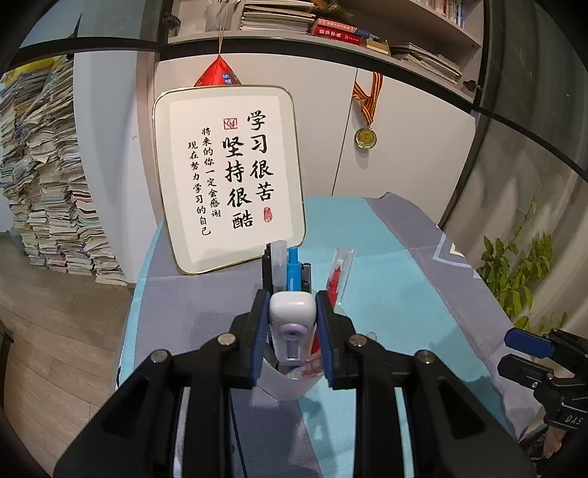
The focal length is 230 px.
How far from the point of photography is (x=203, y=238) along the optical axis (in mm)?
270

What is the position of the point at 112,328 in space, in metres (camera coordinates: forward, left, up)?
(0.621, 0.726, -0.349)

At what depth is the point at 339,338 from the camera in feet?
0.257

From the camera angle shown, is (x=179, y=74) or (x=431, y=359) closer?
(x=431, y=359)

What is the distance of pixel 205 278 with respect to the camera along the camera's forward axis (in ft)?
0.901

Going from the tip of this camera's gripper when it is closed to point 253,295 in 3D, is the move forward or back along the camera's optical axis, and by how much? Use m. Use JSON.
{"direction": "forward", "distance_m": 0.137}

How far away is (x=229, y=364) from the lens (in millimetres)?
67

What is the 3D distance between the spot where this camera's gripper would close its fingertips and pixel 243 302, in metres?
0.146

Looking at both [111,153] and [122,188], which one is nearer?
[111,153]

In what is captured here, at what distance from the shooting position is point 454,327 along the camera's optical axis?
0.249 metres

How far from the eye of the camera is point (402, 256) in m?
0.358

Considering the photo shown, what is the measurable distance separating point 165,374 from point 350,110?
63.7cm

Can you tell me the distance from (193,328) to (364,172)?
625 mm

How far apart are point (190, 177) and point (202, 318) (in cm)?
16.8

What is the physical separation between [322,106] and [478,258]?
0.828 metres

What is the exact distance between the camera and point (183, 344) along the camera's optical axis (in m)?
0.200

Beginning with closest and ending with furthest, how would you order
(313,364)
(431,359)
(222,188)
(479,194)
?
(431,359) → (313,364) → (222,188) → (479,194)

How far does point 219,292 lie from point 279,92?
283 millimetres

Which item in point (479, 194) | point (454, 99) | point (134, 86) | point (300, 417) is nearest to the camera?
point (300, 417)

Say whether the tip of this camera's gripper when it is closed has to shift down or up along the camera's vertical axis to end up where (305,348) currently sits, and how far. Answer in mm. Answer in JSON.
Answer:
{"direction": "down", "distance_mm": 24}

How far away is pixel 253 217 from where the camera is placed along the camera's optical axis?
29.8cm

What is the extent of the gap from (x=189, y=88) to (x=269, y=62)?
31.3cm

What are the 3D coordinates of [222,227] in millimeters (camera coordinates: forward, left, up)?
(280, 94, 16)

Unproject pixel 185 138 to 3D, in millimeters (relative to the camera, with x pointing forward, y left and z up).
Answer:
(230, 133, 123)

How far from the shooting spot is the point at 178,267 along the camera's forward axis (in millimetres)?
262

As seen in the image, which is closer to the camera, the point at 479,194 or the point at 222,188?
the point at 222,188

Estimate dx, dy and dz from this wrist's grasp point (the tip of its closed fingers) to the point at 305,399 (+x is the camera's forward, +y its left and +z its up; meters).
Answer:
(0.046, -0.010, -0.117)
